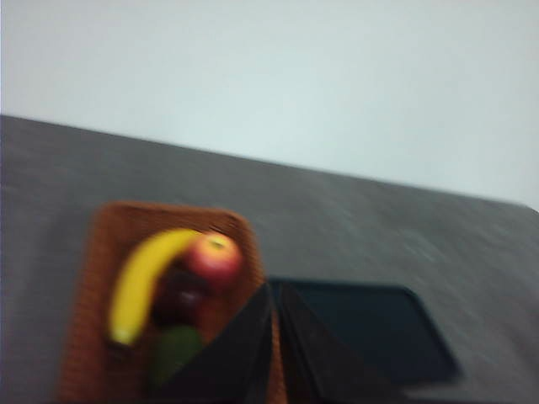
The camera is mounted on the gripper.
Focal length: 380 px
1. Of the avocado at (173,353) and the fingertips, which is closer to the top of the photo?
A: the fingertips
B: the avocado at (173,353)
A
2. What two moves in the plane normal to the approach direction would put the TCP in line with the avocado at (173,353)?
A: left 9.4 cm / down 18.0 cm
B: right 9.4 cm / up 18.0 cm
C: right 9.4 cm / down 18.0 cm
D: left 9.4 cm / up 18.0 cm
A
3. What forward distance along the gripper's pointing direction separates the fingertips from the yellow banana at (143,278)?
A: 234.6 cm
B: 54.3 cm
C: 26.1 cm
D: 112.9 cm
C
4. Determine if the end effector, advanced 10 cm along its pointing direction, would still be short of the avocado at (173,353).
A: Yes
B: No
A
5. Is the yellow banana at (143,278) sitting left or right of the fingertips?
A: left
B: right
A
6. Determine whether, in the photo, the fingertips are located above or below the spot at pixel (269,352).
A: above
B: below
A
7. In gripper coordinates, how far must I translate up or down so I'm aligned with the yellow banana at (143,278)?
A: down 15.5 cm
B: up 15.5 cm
A
